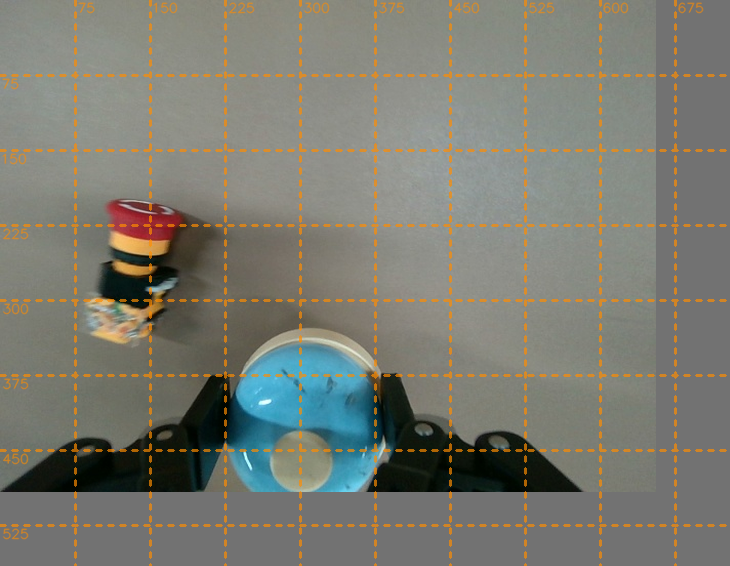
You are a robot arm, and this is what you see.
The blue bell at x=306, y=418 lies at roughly 13.0 cm from the camera.
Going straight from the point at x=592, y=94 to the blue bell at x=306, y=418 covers 22.8 cm.
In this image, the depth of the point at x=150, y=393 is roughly 25.1 cm.
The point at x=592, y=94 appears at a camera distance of 21.9 cm.
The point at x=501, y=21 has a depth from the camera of 21.7 cm.
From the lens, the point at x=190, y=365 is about 24.8 cm away.
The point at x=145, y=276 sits 21.9 cm from the camera.
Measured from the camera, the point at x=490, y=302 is 23.4 cm away.
